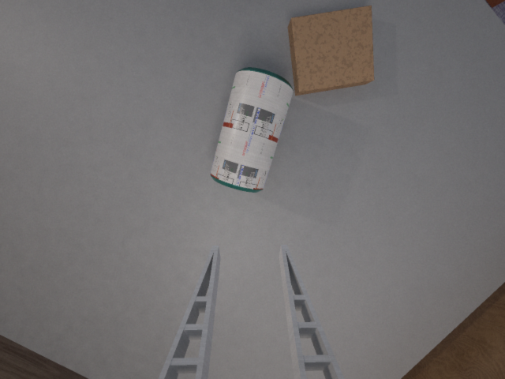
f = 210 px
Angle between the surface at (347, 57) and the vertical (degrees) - 90°
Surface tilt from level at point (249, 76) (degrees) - 31°
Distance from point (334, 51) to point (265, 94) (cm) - 11.1 cm
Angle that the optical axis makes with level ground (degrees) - 78°
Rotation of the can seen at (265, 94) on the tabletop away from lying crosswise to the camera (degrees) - 74°
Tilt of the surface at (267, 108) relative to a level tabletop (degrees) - 15°
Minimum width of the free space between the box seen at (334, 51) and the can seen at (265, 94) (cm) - 1.3 cm
